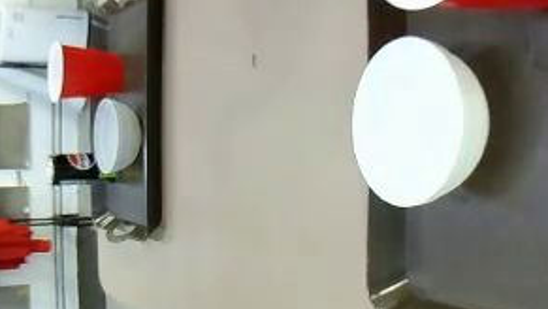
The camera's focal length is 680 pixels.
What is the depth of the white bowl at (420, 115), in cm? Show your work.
Physical span ≈ 10.7 cm
Edges: (420, 38), (420, 204)
Span in pixels = 204 - 38 = 166 px
Distance = focal length × physical span / span in pixels = 680 × 10.7 / 166 = 43.8 cm
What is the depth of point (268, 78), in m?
0.70
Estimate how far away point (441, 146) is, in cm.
41.8
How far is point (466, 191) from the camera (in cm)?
47.5
